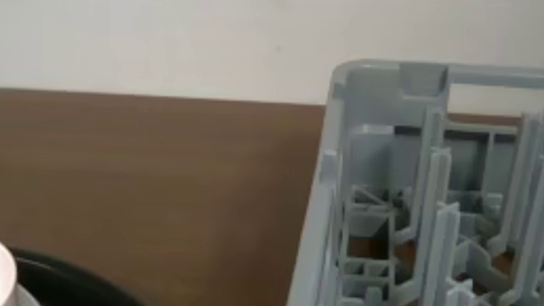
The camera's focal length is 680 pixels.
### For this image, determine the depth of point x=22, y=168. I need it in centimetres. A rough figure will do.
About 52 cm.

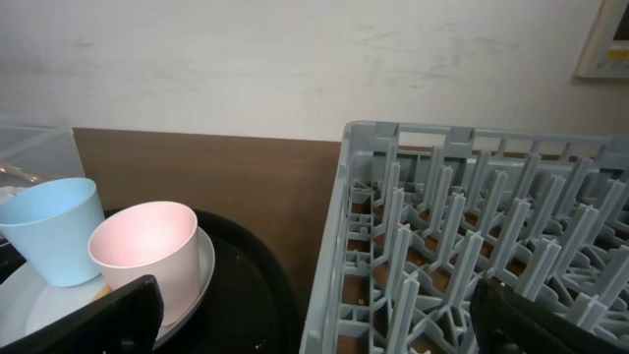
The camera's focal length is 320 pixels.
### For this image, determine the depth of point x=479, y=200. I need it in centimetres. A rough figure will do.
About 41 cm.

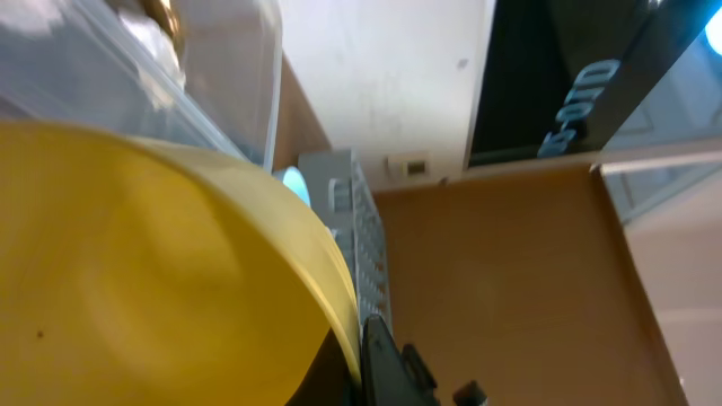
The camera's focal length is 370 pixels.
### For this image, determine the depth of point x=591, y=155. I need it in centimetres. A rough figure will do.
About 119 cm.

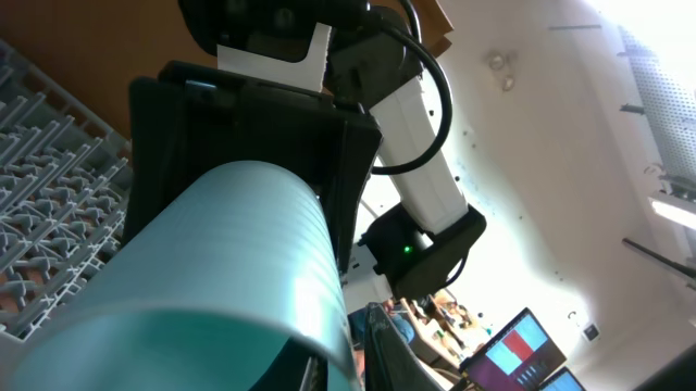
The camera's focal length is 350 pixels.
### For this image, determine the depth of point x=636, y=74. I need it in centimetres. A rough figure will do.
About 242 cm.

